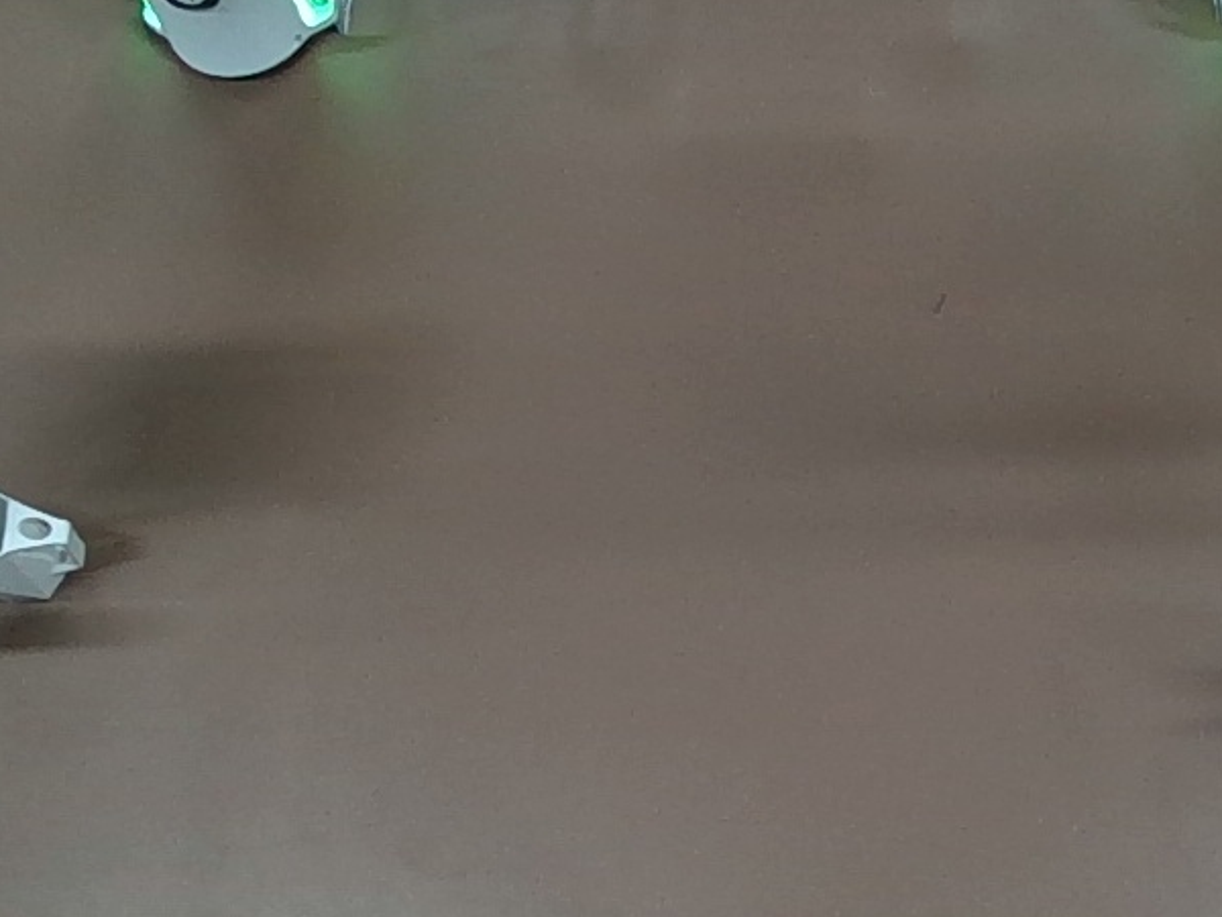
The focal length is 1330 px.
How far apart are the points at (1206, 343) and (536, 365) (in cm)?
59.6
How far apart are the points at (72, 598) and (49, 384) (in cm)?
20.7
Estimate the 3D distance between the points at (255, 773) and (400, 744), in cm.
11.6
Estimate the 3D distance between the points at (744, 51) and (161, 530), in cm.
69.2
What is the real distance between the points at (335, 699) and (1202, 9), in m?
1.036
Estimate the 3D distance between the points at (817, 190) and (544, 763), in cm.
57.1
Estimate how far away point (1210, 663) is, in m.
1.079
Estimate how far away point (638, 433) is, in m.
1.162
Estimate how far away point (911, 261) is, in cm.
121.3
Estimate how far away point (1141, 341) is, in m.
1.181
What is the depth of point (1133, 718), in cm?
106.4
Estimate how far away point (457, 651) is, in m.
1.098
